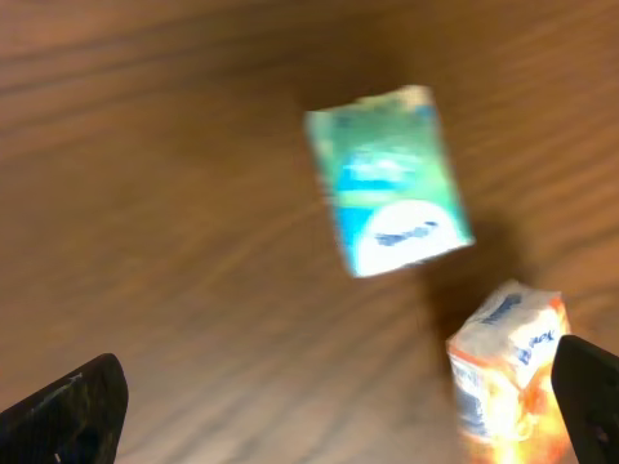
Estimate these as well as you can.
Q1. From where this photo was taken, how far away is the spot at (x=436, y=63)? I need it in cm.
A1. Roughly 20.7 cm from the viewpoint.

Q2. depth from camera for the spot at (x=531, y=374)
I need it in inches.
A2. Estimated at 6.9 in.

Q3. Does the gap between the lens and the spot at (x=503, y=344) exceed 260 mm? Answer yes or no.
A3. No.

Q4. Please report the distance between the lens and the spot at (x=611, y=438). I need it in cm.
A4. 7.8 cm from the camera.

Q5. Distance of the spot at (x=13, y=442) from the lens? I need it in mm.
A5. Roughly 65 mm from the viewpoint.

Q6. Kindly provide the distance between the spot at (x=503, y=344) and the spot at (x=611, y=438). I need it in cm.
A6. Straight line: 9.9 cm.

